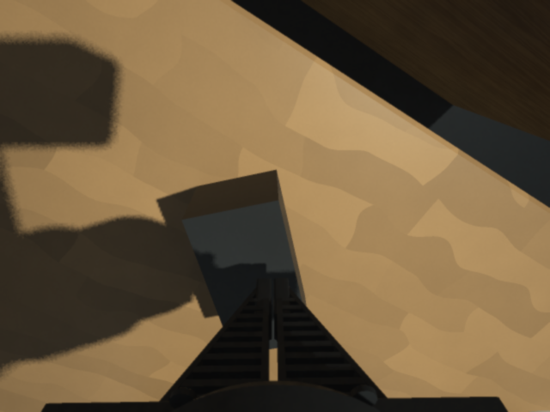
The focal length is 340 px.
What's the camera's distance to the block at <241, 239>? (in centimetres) 12.8
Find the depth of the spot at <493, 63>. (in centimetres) 41.4
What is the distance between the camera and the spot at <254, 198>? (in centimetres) 12.6
